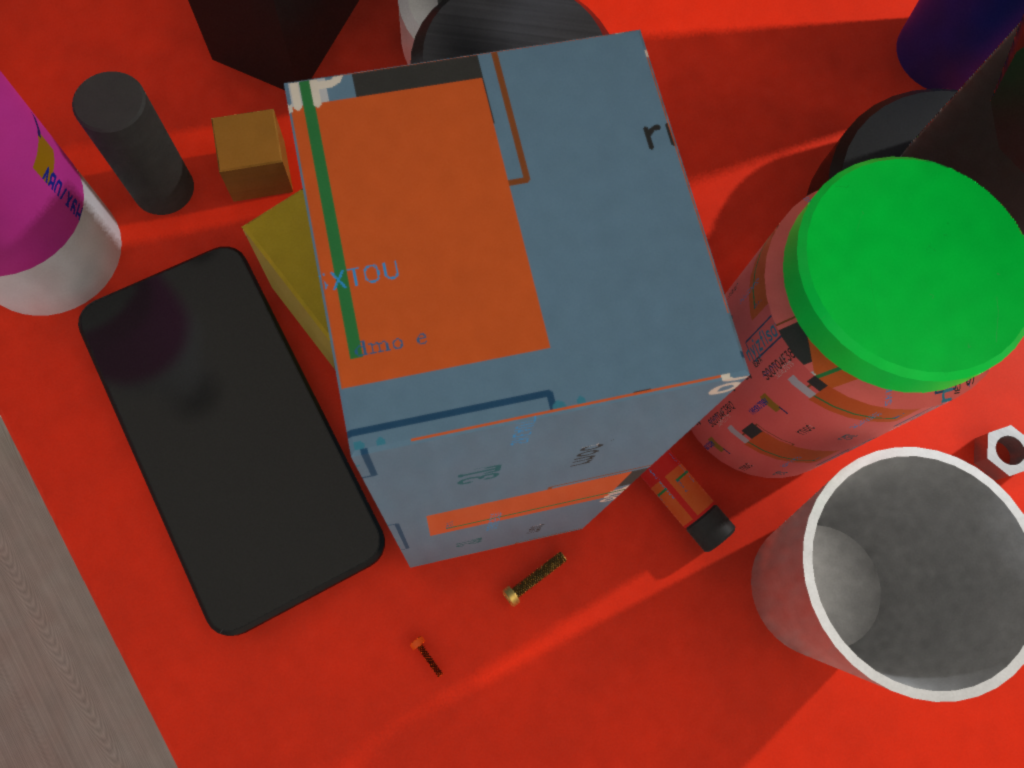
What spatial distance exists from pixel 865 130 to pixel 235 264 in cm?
27.5

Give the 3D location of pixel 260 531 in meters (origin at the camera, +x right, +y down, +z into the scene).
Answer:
(-0.097, 0.057, 0.334)

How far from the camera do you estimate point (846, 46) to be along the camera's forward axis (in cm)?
42.9

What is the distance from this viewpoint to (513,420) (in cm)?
14.6

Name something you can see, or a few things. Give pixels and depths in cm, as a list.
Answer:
- bolt (533,579): 33.8 cm
- jar (867,314): 23.9 cm

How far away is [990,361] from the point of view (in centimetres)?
23.8

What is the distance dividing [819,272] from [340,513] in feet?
0.649

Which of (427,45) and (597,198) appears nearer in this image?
(597,198)

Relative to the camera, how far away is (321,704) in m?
0.325

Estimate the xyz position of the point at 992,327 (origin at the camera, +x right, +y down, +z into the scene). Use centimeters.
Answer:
(13.3, -1.6, 24.1)

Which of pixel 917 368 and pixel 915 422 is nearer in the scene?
pixel 917 368

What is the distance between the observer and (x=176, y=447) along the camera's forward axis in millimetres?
341

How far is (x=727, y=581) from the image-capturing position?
0.348m

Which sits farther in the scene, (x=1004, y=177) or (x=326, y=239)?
(x=1004, y=177)

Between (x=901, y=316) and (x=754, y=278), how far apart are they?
4.8cm

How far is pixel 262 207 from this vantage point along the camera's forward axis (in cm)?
38.3

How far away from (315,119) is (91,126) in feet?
0.658

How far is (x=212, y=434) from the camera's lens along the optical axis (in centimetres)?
34.4
